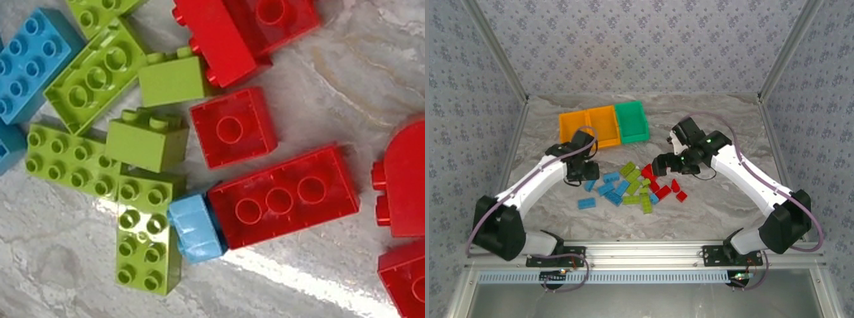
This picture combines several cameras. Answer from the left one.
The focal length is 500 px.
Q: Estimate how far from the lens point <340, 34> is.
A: around 23.1 centimetres
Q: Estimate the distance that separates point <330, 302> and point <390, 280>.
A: around 4.3 centimetres
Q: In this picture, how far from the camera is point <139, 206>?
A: around 25.8 centimetres
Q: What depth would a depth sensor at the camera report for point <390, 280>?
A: around 22.2 centimetres
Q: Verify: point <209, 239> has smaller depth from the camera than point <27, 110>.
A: yep
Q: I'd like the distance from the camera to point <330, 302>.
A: around 25.5 centimetres
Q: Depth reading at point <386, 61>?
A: around 22.7 centimetres
